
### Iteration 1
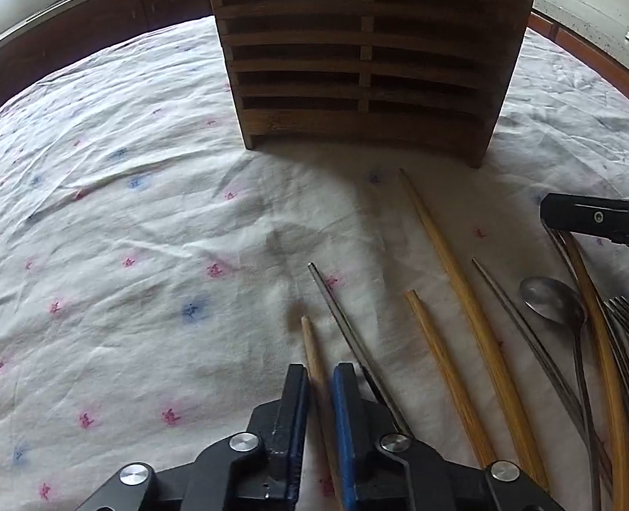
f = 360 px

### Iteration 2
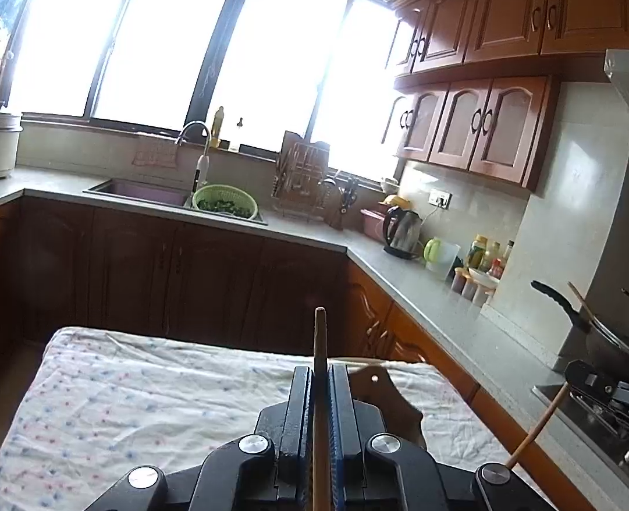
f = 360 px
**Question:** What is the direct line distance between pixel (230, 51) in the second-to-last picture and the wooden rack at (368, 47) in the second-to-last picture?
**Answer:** ~66 millimeters


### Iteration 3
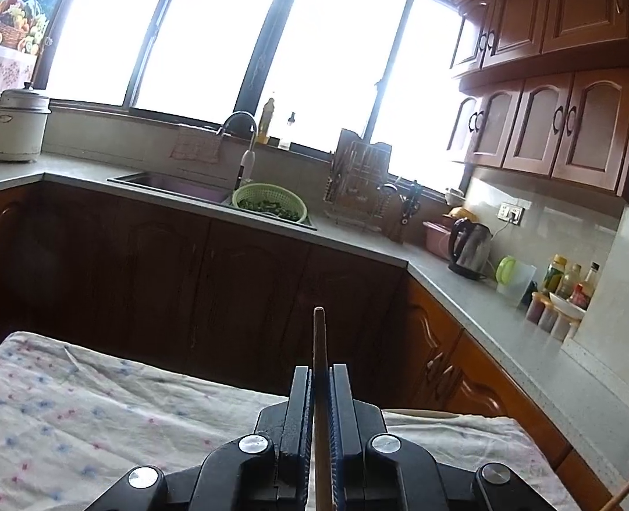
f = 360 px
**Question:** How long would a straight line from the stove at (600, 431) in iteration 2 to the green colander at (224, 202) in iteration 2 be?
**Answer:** ~1663 millimeters

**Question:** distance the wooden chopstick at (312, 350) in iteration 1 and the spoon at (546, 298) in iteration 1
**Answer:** ~105 millimeters


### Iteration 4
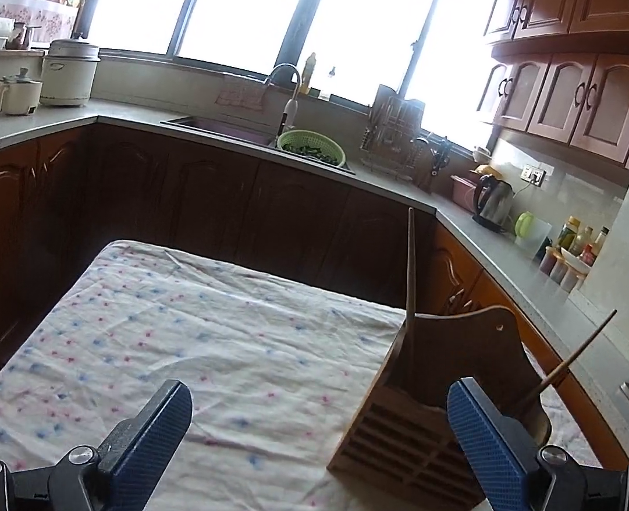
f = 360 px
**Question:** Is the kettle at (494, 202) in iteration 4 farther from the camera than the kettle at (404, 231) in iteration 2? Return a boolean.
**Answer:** False

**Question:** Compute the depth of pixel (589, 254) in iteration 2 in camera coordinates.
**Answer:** ~786 millimeters

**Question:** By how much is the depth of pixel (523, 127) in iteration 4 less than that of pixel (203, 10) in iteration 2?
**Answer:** 400 millimeters

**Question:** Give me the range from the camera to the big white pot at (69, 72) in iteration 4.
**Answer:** ~1097 millimeters

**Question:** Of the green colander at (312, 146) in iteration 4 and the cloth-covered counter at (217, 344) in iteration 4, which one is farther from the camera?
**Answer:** The green colander

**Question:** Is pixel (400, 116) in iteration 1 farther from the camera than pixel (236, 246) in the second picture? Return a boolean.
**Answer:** False

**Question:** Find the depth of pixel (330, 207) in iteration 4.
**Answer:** ~1371 millimeters

